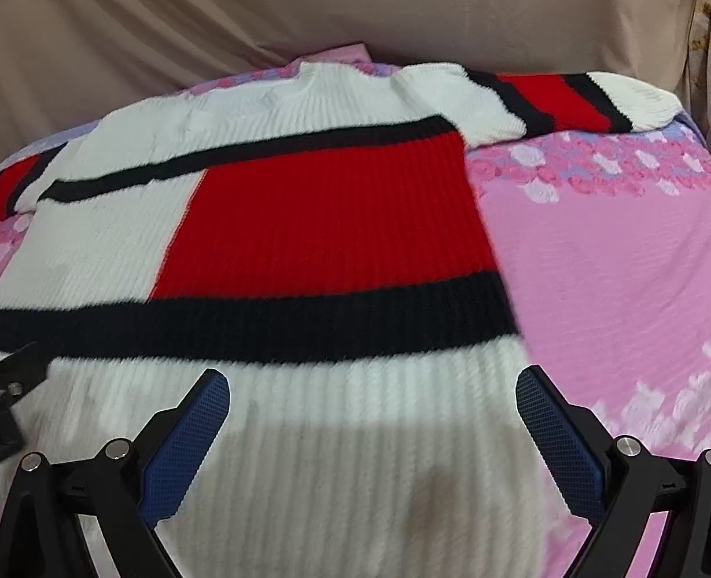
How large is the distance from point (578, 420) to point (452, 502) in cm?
6.1

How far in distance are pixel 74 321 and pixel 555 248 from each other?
12.41 inches

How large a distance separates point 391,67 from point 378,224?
0.373 metres

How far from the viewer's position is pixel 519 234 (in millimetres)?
214

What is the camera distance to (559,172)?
10.66 inches

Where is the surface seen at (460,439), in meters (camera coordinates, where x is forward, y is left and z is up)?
(0.126, -0.039, -0.058)

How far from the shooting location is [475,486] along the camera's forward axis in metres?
0.113

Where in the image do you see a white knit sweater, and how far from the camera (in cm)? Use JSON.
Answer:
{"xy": [140, 232], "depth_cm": 23.6}

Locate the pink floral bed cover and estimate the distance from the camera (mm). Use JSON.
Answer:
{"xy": [661, 290], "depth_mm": 172}

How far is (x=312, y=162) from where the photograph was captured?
0.880 ft

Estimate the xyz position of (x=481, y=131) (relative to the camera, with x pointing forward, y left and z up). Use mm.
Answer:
(286, -112, 140)

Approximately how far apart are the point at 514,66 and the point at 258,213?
1.625 feet

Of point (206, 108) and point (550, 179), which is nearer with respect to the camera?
point (550, 179)

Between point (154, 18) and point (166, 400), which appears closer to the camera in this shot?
point (166, 400)

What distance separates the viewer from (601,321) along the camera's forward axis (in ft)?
0.533

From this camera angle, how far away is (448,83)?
34.2 centimetres

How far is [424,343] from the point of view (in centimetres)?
15.5

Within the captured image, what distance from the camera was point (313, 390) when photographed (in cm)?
14.5

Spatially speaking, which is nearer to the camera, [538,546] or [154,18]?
[538,546]
